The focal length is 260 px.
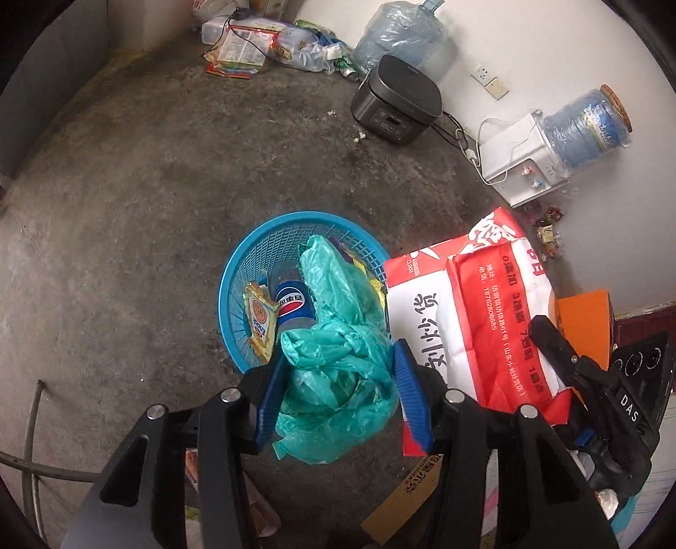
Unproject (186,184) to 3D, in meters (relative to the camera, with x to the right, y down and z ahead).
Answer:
(-0.328, -0.217, 0.467)

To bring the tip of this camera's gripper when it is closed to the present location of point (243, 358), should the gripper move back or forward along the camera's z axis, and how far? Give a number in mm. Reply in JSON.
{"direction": "forward", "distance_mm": 135}

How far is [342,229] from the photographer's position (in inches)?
14.06

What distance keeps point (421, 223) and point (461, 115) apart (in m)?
0.741

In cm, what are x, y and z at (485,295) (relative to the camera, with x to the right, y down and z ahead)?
(8.6, 0.6, 13.5)

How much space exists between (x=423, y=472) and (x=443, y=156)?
1.052m

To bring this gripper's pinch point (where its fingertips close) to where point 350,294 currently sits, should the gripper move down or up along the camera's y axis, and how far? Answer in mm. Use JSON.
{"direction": "up", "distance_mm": 30}

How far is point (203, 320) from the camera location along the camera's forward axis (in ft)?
1.443

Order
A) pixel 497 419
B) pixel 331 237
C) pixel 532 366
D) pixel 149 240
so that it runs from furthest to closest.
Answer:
pixel 149 240
pixel 331 237
pixel 532 366
pixel 497 419

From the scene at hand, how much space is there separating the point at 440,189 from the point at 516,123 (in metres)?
0.600

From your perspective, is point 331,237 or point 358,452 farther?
point 358,452

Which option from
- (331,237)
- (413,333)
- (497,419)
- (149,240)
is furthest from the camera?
(149,240)

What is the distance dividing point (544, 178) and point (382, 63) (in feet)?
2.647

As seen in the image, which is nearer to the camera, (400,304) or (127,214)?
(400,304)

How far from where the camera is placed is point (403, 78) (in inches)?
22.01

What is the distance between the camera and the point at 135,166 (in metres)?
0.417

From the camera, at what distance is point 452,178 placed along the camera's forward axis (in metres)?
0.840

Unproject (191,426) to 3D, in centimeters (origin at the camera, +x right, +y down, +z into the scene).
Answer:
(-4.7, 4.6, 6.5)

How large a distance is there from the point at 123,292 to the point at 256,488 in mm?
481

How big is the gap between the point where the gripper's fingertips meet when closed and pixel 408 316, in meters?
0.085

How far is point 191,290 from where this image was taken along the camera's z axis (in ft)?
1.447

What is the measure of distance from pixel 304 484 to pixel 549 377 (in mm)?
542

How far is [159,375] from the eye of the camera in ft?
1.252

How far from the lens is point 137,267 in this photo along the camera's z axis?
0.399m

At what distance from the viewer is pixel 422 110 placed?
0.560 metres

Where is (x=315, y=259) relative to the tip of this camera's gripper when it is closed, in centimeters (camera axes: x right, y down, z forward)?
(-1.1, -4.7, 0.2)

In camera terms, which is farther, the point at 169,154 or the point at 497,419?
the point at 169,154
